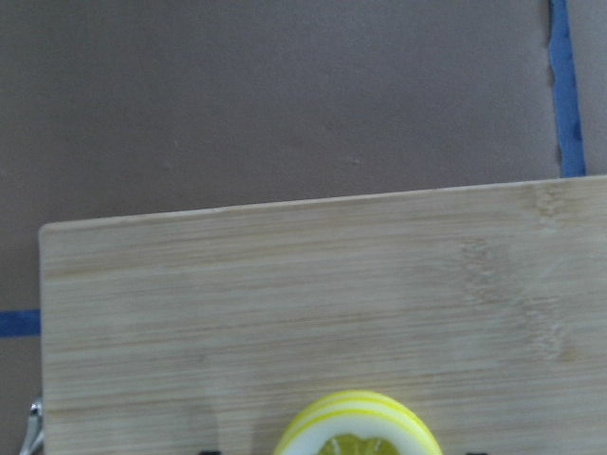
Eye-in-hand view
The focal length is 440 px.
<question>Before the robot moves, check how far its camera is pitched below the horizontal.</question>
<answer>around 85°</answer>
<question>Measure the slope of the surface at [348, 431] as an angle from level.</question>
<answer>around 4°</answer>
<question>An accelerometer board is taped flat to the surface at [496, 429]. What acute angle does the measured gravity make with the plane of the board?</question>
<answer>around 90°</answer>
